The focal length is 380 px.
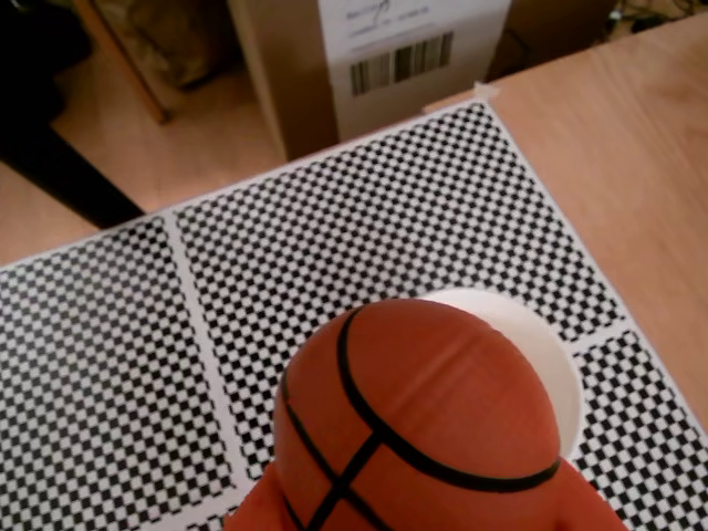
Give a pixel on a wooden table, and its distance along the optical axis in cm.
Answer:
(620, 144), 30.7 cm

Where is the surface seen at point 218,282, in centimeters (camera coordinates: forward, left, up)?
(28.1, 9.7, -0.8)

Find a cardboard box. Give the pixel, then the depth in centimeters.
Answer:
(365,55), 40.9 centimeters

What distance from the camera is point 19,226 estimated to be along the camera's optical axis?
33.27 inches

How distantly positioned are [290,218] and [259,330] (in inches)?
3.47

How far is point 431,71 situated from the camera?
0.46 m

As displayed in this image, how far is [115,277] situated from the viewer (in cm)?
28.3

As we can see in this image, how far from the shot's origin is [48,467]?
9.47 inches

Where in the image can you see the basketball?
(420,427)

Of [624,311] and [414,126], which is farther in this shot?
[414,126]

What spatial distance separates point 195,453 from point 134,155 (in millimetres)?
841

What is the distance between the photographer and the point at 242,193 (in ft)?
1.00

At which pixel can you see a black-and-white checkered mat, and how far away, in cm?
(331, 243), 28.8 cm

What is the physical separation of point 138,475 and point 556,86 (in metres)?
0.43

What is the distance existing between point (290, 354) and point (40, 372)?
0.559 feet

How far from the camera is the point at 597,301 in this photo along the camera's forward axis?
0.27 metres

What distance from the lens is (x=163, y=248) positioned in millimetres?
289

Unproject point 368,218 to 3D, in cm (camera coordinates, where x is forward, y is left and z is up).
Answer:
(29.4, -1.3, 4.0)

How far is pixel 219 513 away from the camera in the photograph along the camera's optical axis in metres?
0.23

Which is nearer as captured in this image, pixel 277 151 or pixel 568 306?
pixel 568 306

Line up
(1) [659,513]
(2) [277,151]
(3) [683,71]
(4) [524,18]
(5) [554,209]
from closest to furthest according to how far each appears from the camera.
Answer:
(1) [659,513], (5) [554,209], (3) [683,71], (4) [524,18], (2) [277,151]
